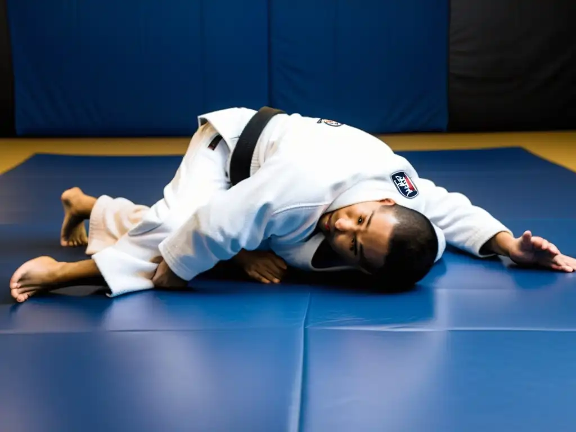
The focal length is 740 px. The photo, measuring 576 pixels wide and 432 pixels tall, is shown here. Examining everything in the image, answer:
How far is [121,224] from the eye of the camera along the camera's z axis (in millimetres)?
2621

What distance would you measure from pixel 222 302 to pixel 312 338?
387 millimetres

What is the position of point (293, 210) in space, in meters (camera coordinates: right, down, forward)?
(0.02, -0.02, 2.11)

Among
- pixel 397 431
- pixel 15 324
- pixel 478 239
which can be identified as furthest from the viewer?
pixel 478 239

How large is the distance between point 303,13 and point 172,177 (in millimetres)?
2336

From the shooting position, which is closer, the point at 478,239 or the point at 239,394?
the point at 239,394

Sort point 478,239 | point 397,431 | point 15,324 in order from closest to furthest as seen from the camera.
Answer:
point 397,431 < point 15,324 < point 478,239

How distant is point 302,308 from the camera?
6.74ft

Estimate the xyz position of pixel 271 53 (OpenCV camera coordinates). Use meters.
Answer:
(-0.13, -1.31, 5.95)

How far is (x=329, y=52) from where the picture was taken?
19.6 ft

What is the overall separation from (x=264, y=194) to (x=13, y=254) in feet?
3.58

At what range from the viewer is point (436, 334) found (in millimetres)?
1848

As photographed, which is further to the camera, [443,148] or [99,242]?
[443,148]

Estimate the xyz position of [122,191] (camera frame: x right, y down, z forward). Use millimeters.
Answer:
(-843, -125, 3760)

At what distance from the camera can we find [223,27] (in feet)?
19.3

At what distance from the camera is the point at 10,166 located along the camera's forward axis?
4.75 meters

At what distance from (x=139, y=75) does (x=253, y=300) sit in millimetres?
4197

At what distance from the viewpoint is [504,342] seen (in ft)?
5.90

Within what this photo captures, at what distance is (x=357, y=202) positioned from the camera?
2.12m

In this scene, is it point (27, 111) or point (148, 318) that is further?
point (27, 111)

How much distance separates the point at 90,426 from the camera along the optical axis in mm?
1434

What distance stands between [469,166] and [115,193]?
2.10 m

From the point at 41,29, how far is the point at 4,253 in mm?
3732
